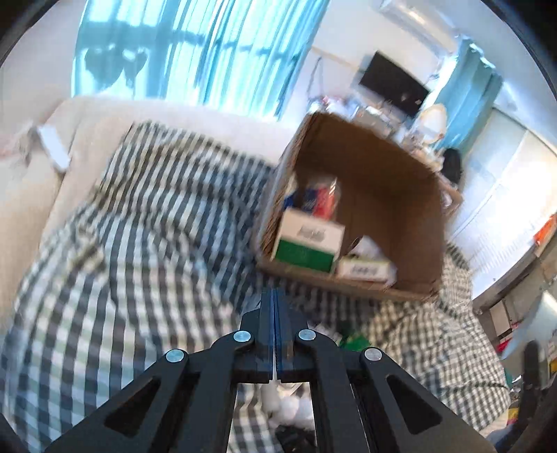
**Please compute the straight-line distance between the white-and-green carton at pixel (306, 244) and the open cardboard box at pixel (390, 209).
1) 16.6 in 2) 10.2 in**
2

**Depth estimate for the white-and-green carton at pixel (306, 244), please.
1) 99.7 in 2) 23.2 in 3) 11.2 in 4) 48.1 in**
3

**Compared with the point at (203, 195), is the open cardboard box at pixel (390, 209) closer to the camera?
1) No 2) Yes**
1

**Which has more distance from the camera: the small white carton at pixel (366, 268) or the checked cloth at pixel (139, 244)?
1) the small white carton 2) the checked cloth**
1

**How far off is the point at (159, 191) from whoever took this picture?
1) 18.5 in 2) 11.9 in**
2

